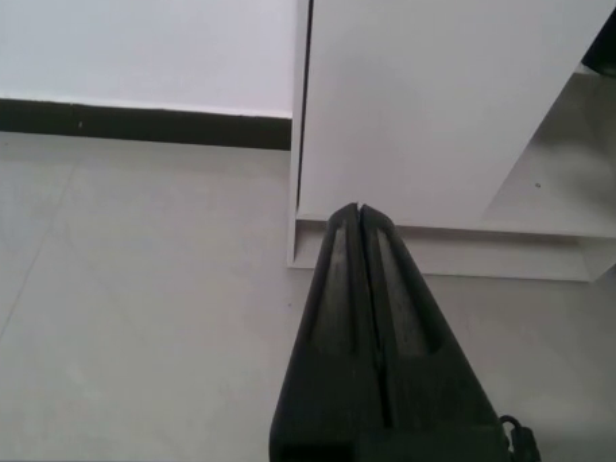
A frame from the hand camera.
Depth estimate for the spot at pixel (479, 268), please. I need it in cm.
~62.3 cm
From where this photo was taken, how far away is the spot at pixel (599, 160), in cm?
~58.6 cm
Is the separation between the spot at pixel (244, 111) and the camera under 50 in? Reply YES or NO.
YES
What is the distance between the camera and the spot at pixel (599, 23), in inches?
~12.6 in
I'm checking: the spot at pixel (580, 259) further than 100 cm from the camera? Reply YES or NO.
NO
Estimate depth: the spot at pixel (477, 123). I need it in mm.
~396 mm
